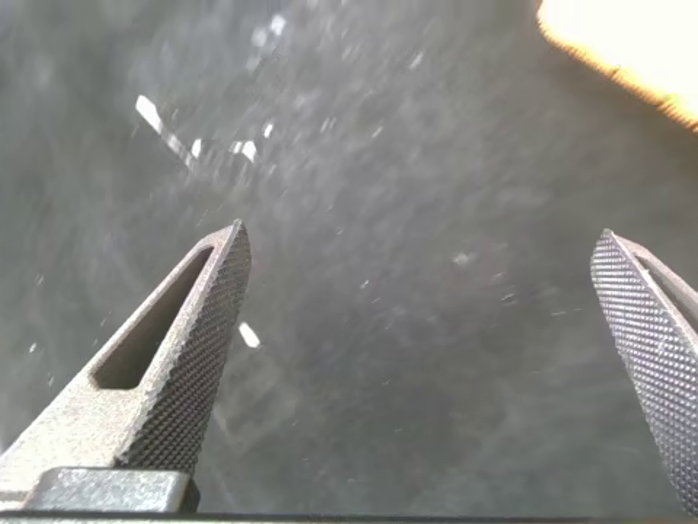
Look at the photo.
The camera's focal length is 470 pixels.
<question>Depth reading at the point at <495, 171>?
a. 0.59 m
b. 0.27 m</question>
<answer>b.</answer>
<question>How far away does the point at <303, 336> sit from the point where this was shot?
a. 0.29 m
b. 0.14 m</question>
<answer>a.</answer>
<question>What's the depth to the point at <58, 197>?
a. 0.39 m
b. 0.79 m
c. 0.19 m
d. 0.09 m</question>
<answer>a.</answer>
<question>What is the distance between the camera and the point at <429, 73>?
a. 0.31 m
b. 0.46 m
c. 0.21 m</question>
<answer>a.</answer>
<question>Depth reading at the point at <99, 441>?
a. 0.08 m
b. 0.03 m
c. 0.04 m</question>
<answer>a.</answer>
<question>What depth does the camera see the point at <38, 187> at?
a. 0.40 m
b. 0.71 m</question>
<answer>a.</answer>
